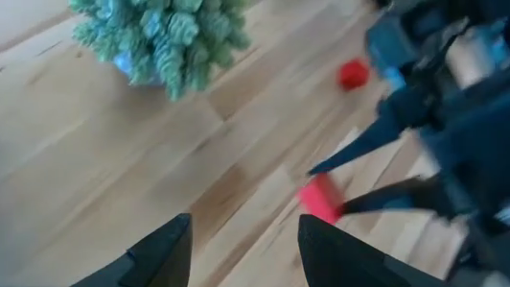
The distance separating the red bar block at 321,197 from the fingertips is 14cm.
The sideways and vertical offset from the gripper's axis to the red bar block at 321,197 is 7cm right and 4cm down.
